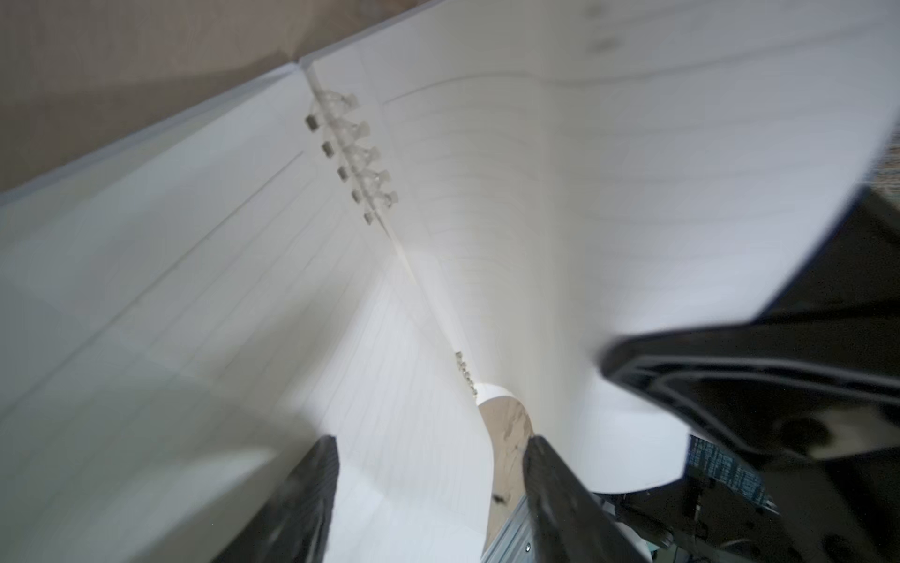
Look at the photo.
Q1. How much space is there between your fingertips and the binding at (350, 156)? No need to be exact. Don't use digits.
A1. ten centimetres

